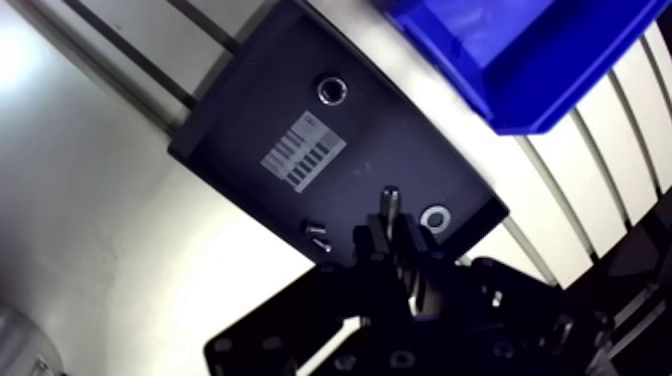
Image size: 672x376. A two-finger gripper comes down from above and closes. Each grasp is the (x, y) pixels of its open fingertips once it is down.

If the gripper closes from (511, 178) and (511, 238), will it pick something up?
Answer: No

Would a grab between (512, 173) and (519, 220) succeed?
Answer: No

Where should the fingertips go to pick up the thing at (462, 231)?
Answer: [[461, 195], [471, 253]]

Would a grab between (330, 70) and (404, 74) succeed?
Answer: No

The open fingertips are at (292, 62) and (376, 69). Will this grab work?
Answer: No

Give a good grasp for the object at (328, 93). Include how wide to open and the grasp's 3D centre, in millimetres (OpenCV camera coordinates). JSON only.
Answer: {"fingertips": [[301, 94], [362, 82]], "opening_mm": 40, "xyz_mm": [6, -66, 238]}

